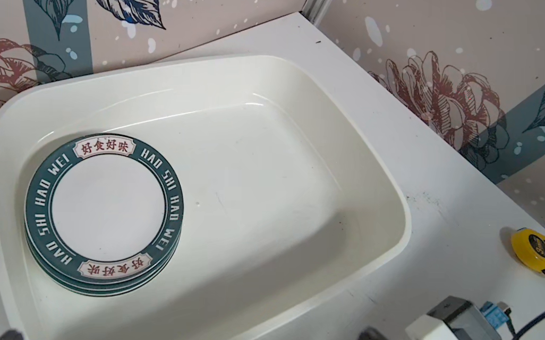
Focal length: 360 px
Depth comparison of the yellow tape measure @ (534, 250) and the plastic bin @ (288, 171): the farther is the yellow tape measure.
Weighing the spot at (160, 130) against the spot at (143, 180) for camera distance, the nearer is the spot at (143, 180).
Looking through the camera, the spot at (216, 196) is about 50 centimeters away.
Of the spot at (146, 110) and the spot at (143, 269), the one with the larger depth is the spot at (146, 110).
